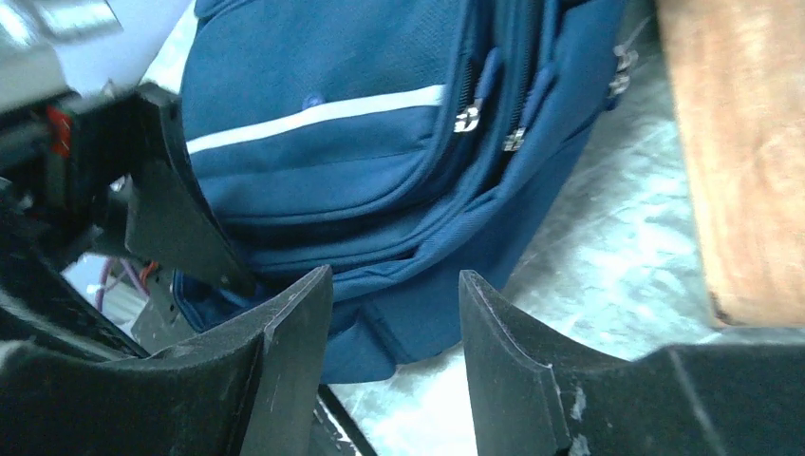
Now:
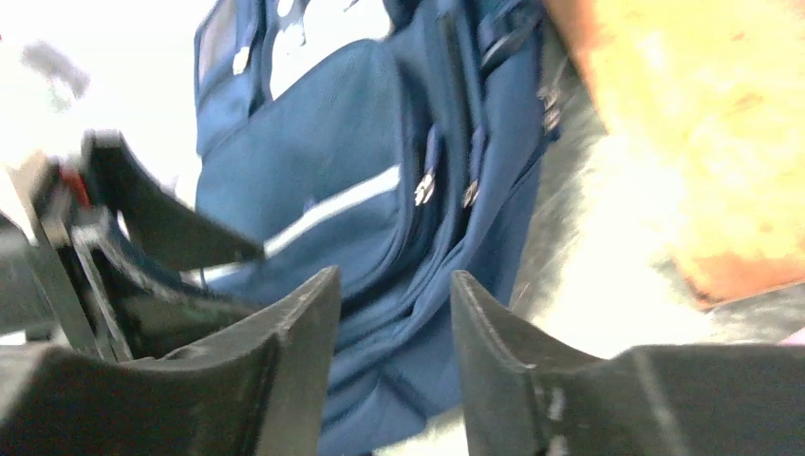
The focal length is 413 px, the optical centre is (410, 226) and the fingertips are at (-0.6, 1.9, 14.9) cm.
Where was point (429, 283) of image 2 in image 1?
[443, 228]
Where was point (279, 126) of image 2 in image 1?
[305, 2]
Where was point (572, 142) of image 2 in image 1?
[626, 117]
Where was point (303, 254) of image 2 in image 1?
[295, 155]
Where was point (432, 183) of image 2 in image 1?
[479, 114]
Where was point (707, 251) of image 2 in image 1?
[742, 270]
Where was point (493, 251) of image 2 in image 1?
[517, 210]
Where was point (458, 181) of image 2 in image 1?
[505, 120]
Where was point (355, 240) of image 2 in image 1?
[367, 154]
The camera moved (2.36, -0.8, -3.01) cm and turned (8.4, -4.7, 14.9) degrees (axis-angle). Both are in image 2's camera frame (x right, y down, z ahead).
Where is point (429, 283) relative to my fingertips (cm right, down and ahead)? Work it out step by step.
Match in image 1: (443, 228)
Lens distortion: small
Corrected for the turn = (443, 228) rotated by (-8.4, 4.7, -14.9) degrees = (485, 275)
Parallax in x = 485 − 429 = 56 px
Pixels from centre = 485 − 410 = 75 px
Depth = (focal length × move right − pixels from centre × move ahead) / parallax = (413 × 2.36 − 75 × (-3.01)) / 56 = (974.68 − (-225.75)) / 56 = 1200.43 / 56 = 21.4 cm
Right of the camera = (x − centre x) × depth / focal length = (429 − 410) × 21.4 / 413 = 1.0 cm
Down from the camera = (y − centre y) × depth / focal length = (283 − 226) × 21.4 / 413 = 3.0 cm
From the fingertips = (right, down, depth) − fingertips = (1.0, 3.0, 21.4) − (-0.6, 1.9, 14.9) = (1.6, 1.1, 6.5) cm
Would closing now pinch that exact spot? no
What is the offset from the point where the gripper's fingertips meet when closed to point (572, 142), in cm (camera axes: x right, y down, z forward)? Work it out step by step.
Match in image 1: (626, 117)
Lens distortion: small
Corrected for the turn = (626, 117) rotated by (-8.4, 4.7, -14.9) degrees = (633, 120)
Parallax in x = 633 − 572 = 61 px
Pixels from centre = 633 − 410 = 223 px
Depth = (focal length × move right − pixels from centre × move ahead) / parallax = (413 × 2.36 − 223 × (-3.01)) / 61 = (974.68 − (-671.23)) / 61 = 1645.91 / 61 = 27.0 cm
Right of the camera = (x − centre x) × depth / focal length = (572 − 410) × 27.0 / 413 = 10.6 cm
Down from the camera = (y − centre y) × depth / focal length = (142 − 226) × 27.0 / 413 = -5.5 cm
From the fingertips = (right, down, depth) − fingertips = (10.6, -5.5, 27.0) − (-0.6, 1.9, 14.9) = (11.2, -7.4, 12.1) cm
Would closing now pinch that exact spot? no
